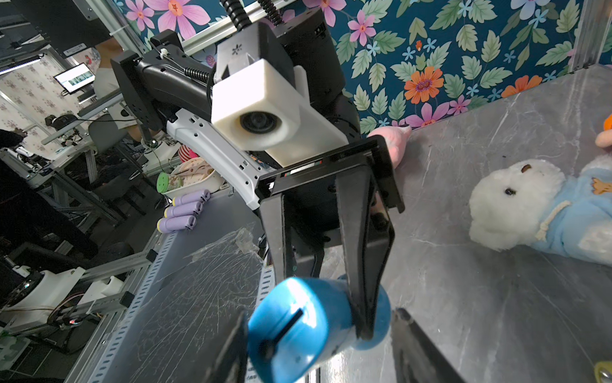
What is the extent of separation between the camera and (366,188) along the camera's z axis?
0.139 meters

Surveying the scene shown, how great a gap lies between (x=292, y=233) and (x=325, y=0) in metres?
0.537

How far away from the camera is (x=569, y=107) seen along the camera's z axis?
487mm

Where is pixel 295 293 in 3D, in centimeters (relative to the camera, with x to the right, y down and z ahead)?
(-0.4, 3.6, 9.4)

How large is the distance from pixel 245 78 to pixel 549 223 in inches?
15.24

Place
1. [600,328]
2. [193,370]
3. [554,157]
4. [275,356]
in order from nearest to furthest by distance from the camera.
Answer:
[193,370], [275,356], [600,328], [554,157]

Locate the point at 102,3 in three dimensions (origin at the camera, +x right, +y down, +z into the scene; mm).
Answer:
(-436, -376, 524)

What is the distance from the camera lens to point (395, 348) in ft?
0.299

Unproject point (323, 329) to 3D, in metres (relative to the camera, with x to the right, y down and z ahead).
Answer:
(0.006, 0.045, 0.087)

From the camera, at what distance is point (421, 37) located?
1.810ft

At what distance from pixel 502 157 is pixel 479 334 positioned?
1.108 feet

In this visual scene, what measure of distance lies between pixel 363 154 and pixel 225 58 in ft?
0.303

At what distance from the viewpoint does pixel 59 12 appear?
0.601 meters

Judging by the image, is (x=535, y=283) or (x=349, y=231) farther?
(x=535, y=283)

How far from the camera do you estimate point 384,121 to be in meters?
0.681

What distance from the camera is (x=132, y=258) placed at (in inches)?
30.23

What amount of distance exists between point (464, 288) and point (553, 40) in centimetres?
62.8

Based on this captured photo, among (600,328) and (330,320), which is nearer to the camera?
(330,320)

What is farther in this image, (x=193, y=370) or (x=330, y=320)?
(x=330, y=320)

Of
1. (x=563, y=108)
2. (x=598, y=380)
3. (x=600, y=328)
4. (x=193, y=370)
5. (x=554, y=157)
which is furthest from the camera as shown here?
(x=563, y=108)

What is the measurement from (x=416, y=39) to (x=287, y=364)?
0.665 metres

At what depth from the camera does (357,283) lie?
121 mm

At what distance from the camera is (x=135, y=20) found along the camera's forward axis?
0.550 meters
